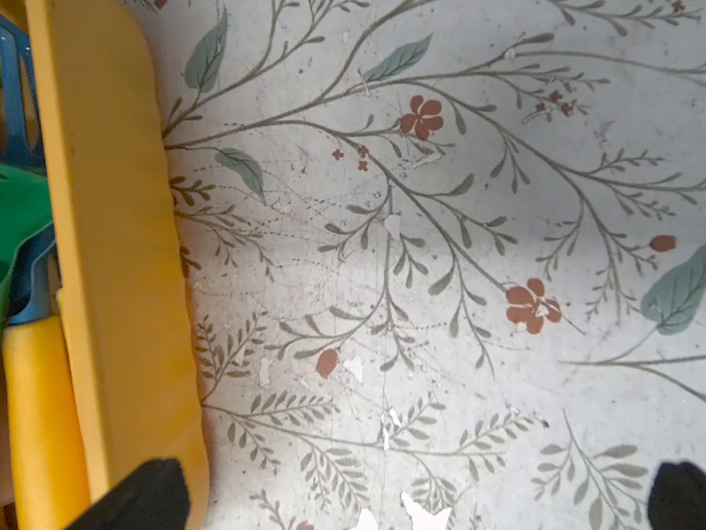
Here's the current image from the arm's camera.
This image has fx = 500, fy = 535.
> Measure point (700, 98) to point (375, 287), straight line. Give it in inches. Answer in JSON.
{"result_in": 5.3}
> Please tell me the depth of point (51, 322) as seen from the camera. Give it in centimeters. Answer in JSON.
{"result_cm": 20.9}
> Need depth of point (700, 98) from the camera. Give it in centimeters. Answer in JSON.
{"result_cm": 15.5}
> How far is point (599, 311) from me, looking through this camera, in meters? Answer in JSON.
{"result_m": 0.173}
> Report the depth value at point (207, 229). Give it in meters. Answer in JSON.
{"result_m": 0.216}
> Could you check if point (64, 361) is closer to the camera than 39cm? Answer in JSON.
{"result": true}
